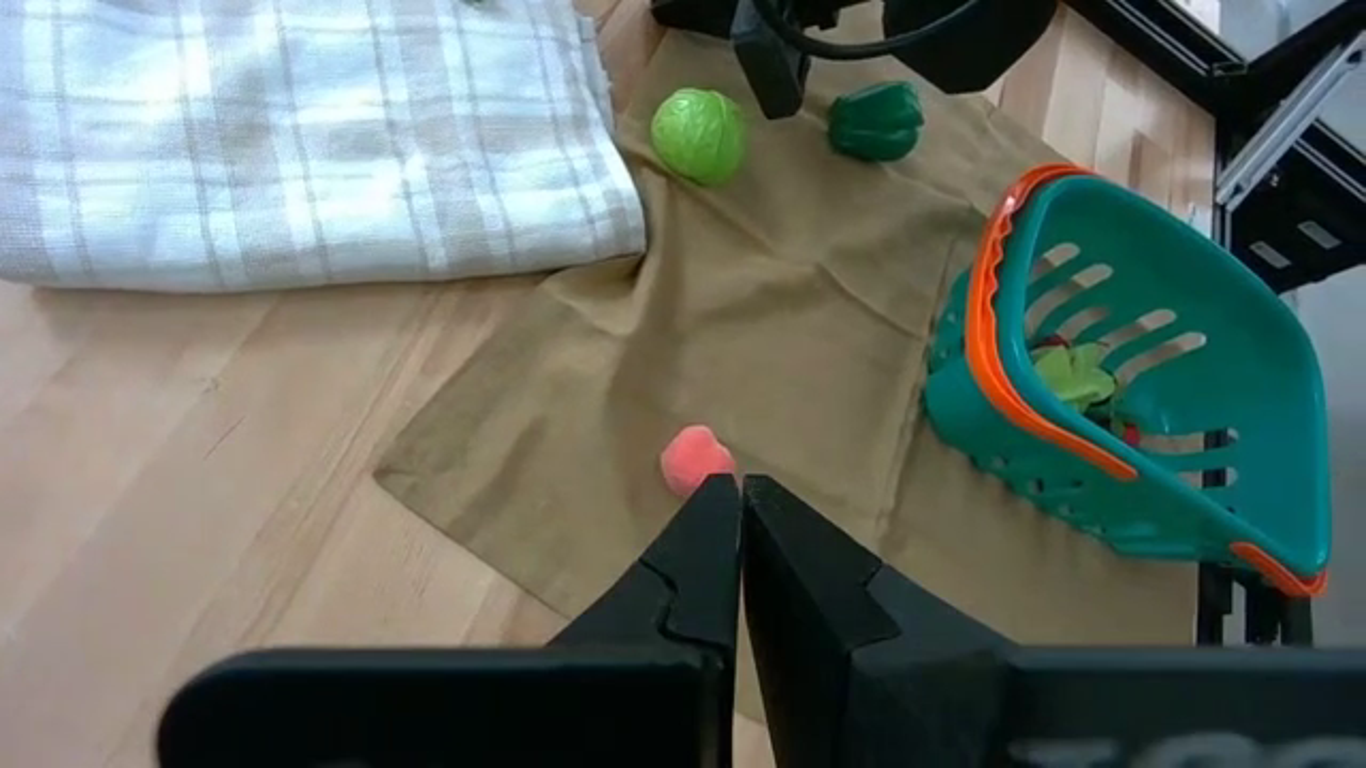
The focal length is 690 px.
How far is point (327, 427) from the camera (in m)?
0.282
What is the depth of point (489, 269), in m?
0.316
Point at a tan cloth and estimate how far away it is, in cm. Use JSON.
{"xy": [752, 333], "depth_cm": 37.1}
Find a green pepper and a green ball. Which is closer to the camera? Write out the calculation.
Green pepper: at (876, 114), depth ≈ 41.4 cm
Green ball: at (699, 120), depth ≈ 35.6 cm
Depths: 35.6 < 41.4
Closer to the camera: green ball
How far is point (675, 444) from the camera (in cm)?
31.7
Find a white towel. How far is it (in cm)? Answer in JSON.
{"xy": [259, 141], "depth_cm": 28.6}
